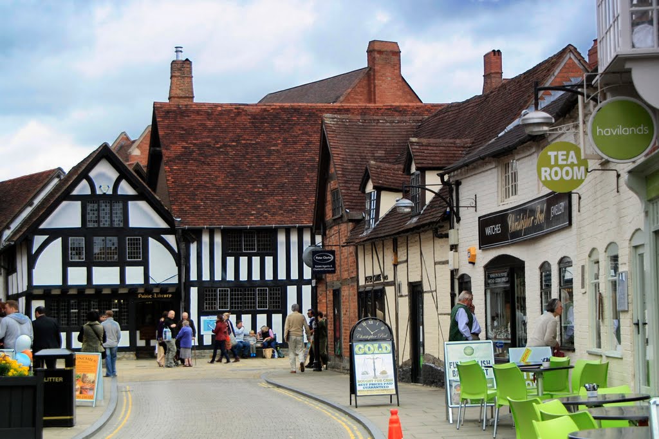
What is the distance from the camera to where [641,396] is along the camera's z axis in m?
9.05

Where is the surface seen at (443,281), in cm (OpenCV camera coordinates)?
(247, 134, 2173)

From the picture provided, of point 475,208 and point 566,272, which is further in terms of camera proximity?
point 475,208

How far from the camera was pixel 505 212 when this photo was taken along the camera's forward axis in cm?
1873

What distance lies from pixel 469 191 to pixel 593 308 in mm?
6031

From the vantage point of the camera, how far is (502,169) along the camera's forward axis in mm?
19328

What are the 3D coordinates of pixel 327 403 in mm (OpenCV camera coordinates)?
(-30, 3430, 18672)

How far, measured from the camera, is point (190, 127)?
144 ft

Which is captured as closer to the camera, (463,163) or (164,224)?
(463,163)

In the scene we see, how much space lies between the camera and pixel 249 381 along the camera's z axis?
87.4 feet

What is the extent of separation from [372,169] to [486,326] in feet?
25.5

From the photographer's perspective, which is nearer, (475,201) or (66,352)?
(66,352)

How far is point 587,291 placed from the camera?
49.6 ft

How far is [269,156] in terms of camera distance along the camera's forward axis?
43.9 metres

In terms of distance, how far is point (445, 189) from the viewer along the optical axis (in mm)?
22453

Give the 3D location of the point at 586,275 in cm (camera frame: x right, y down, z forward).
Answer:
(388, 85, 1515)

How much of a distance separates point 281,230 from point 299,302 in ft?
9.98

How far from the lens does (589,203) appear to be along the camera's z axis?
1492 centimetres

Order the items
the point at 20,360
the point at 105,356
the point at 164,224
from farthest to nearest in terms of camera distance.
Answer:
the point at 164,224 > the point at 105,356 > the point at 20,360

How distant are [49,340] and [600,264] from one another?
1038cm

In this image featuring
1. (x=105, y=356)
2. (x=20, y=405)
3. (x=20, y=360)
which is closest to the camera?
(x=20, y=405)

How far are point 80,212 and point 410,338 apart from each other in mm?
19636

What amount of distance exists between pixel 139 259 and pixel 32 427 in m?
28.1
